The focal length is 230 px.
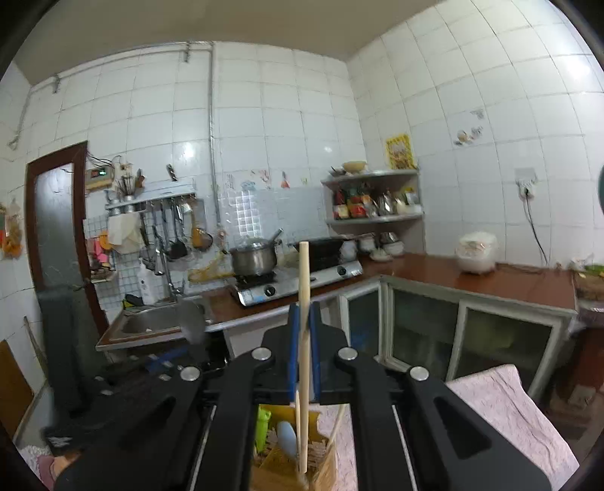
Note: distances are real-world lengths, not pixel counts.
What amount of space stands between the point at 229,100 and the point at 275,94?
373mm

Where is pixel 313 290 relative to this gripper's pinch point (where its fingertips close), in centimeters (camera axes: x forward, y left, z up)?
(102.7, -5.1, -17.5)

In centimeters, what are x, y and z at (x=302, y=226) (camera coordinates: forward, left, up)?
(169.2, 0.4, 16.0)

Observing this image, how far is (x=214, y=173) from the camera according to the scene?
4.427 feet

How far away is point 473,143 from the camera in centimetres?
106.5

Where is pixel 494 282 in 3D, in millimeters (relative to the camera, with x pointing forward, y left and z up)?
(814, -905, -163)

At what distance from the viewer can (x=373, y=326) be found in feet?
4.303

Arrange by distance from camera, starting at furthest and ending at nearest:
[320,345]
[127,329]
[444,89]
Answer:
[444,89] > [127,329] > [320,345]

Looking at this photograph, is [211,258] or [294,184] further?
[294,184]

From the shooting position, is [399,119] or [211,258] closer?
[211,258]

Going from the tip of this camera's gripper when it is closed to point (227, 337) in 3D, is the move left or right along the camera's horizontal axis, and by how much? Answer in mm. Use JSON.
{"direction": "left", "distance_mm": 321}

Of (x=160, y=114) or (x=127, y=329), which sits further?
(x=160, y=114)

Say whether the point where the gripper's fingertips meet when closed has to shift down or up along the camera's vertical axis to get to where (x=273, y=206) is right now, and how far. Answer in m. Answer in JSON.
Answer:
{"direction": "up", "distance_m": 0.323}

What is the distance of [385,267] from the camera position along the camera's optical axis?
4.684 ft

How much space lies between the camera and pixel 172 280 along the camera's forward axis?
4.024 ft

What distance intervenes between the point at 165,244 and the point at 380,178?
5.162ft

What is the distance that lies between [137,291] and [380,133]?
85.80 inches

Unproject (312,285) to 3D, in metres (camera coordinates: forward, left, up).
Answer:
(1.148, -0.048, -0.185)

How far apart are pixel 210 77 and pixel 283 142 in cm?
78.8

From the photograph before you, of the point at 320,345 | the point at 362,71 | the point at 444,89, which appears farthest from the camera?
the point at 362,71

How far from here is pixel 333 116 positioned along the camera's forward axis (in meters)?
1.765

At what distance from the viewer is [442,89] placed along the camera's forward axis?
111.0 cm

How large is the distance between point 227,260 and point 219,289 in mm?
203

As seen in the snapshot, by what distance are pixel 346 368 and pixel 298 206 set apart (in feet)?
5.342

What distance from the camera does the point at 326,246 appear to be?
130.7 centimetres

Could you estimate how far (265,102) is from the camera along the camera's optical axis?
4.871 feet

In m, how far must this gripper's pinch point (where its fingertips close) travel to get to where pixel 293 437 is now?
0.223
